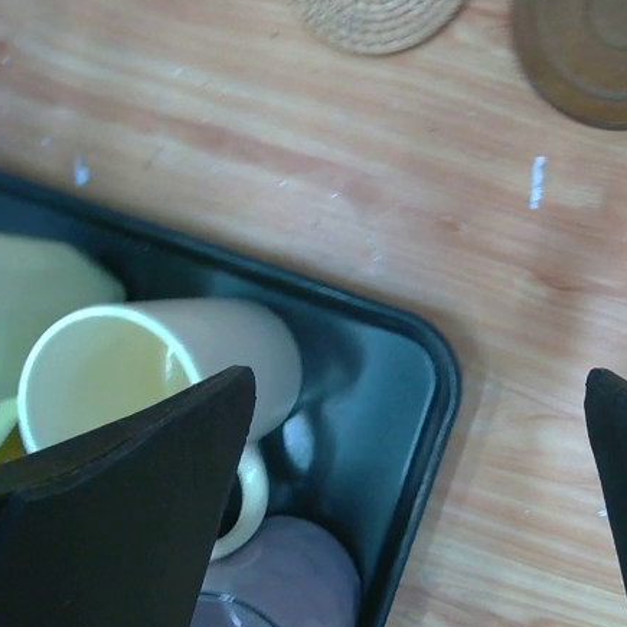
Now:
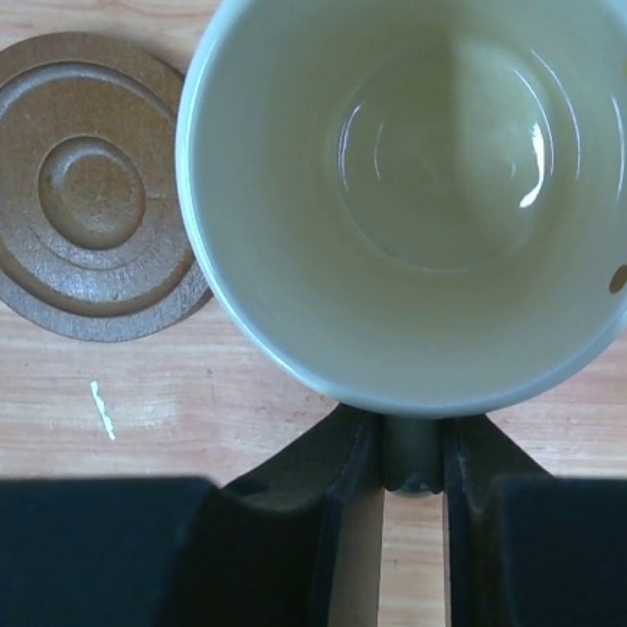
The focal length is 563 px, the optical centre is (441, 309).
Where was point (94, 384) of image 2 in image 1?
[541, 158]
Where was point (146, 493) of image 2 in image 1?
on the gripper
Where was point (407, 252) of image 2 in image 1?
out of view
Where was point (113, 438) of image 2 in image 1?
[533, 208]
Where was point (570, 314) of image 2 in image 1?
out of view
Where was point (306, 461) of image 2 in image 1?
on the gripper
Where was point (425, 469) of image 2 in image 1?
moved
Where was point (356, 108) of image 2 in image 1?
out of view
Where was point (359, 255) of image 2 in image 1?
out of view
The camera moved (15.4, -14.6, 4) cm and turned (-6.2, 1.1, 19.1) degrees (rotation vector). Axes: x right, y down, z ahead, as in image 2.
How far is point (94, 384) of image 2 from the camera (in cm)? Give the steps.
In image 1: (541, 158)
Lens distortion: small
Corrected for the turn = (541, 158) rotated by (6.2, -1.1, -19.1) degrees = (467, 68)
Disparity in x = 467 - 94 = 373 px
Pixels from centre = 467 - 441 = 26 px
Depth = (focal length * move right - pixels from centre * move ahead) / disparity = (563 * 15.4 - 26 * 4) / 373 = (8670.2 - 104) / 373 = 8566.2 / 373 = 23.0 cm
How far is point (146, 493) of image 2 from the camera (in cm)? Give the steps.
In image 1: it moves with the camera, so can't triangulate
Depth by eye: about 3.3 cm
